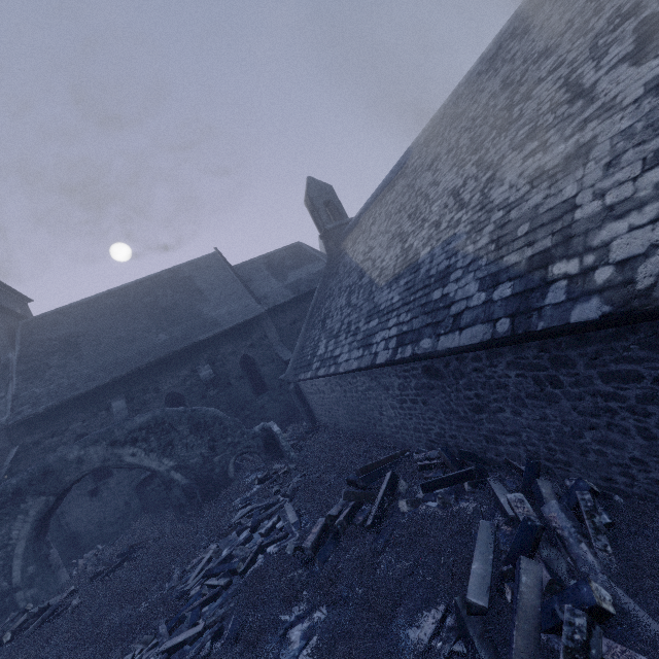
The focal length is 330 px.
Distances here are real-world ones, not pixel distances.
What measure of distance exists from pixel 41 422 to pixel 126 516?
238 inches

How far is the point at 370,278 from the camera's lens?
11273 mm

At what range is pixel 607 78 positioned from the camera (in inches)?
183

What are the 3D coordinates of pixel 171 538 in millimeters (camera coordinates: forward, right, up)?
(11422, -5479, -7228)

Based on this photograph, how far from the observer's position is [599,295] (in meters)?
3.55

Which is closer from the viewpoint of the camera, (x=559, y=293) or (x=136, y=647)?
(x=559, y=293)

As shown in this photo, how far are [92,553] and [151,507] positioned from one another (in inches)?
116

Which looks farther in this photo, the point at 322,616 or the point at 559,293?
the point at 322,616

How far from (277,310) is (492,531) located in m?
17.5

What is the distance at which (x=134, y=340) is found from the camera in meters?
18.5

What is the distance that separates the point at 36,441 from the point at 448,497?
18672mm

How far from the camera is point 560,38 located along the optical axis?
6215 mm

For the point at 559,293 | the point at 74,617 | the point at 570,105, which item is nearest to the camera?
the point at 559,293

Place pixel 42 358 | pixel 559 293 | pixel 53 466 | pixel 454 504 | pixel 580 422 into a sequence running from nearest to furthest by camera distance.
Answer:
1. pixel 559 293
2. pixel 580 422
3. pixel 454 504
4. pixel 53 466
5. pixel 42 358

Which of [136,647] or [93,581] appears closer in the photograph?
[136,647]

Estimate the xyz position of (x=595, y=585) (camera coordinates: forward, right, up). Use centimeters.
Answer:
(321, 260, -250)

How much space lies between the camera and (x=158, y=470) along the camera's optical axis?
42.9 feet

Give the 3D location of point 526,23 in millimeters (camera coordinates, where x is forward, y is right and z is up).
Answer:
(7883, 4717, 7329)

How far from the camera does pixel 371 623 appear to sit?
443 centimetres

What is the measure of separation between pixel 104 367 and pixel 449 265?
18.1m

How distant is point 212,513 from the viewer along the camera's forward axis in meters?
11.6

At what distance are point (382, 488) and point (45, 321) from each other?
73.2 feet

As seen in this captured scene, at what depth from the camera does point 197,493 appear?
13.2m
